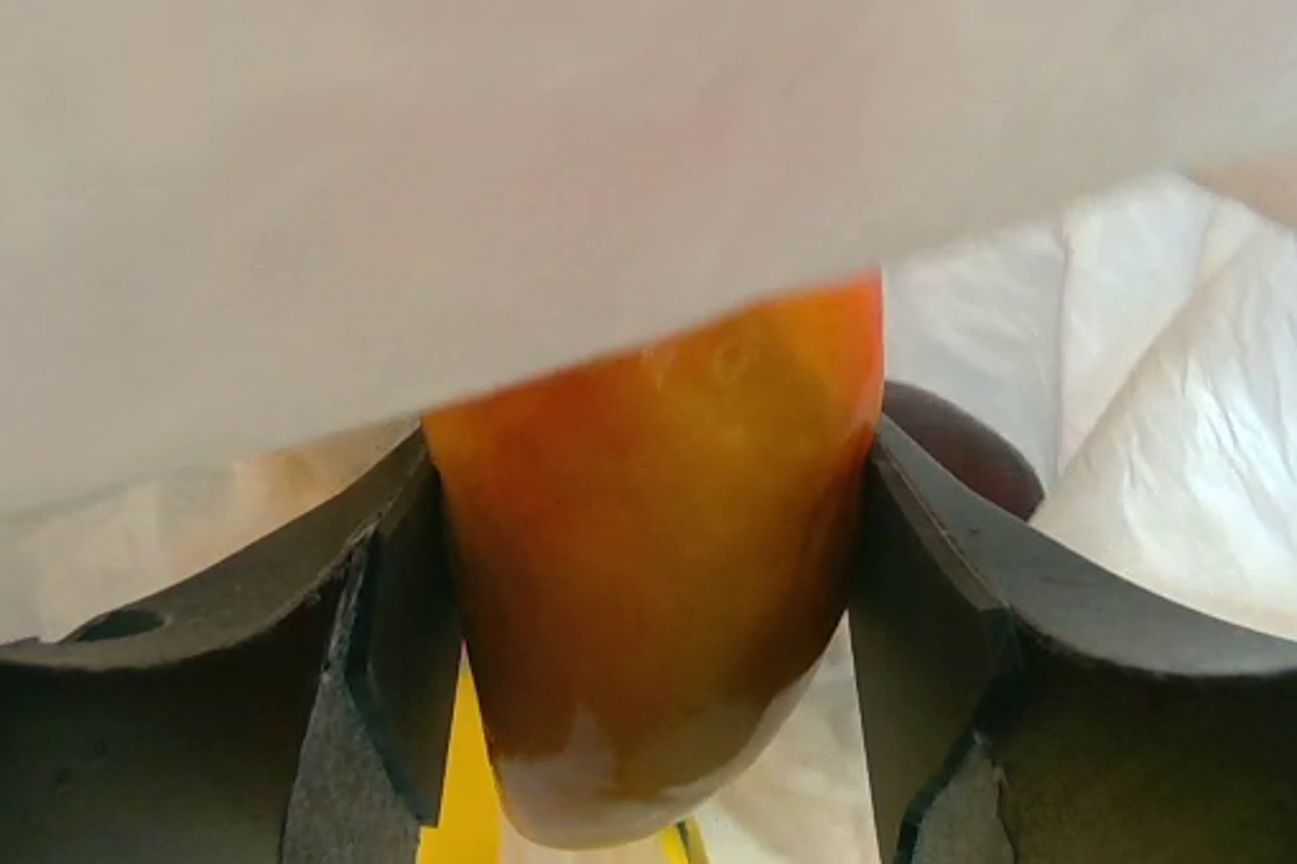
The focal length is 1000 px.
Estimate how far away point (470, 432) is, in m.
0.112
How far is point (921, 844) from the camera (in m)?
0.095
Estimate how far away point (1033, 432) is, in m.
0.307
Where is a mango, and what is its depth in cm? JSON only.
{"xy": [653, 500], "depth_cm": 10.8}
